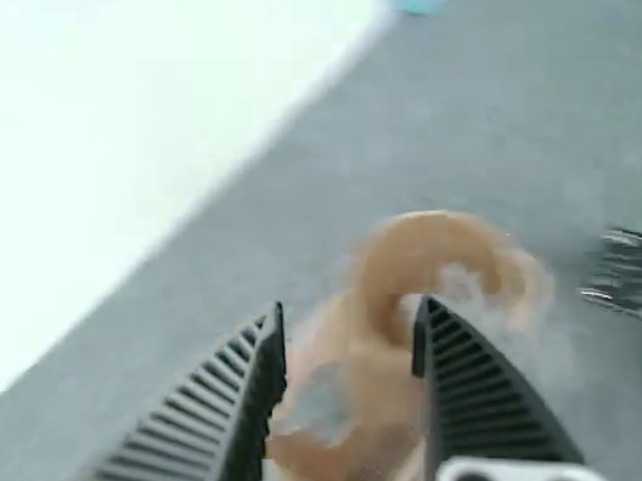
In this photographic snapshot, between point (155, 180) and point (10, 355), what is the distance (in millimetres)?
206

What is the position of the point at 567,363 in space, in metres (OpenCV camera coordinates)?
(0.153, 0.077, 0.346)

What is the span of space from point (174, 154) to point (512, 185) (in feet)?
0.93

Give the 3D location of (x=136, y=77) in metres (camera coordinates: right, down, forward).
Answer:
(-0.159, -0.141, 0.477)

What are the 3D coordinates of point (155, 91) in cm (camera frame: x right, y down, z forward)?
(-15.0, -13.5, 49.8)

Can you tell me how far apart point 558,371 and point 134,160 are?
0.38m

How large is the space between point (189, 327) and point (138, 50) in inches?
9.27

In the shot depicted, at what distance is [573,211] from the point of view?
39.4cm

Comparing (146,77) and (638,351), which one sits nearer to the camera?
(638,351)

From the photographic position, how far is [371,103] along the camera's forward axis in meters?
0.47

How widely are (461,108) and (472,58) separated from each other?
0.06 metres

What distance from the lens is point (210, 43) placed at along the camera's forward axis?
0.51 m

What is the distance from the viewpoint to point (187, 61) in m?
0.50

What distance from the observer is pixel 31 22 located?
1.272 ft

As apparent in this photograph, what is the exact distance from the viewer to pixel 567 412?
1.092ft

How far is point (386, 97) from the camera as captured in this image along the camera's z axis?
1.546ft

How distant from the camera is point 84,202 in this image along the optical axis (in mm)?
480

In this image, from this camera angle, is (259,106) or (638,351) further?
(259,106)

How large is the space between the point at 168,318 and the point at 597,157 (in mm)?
345

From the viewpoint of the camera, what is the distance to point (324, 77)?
0.50 metres

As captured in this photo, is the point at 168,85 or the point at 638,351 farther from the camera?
the point at 168,85
